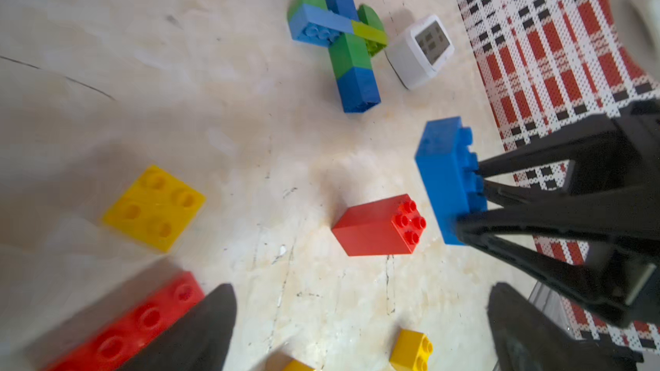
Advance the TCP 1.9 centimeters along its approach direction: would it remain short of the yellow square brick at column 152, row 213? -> yes
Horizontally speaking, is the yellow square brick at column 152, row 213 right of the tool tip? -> no
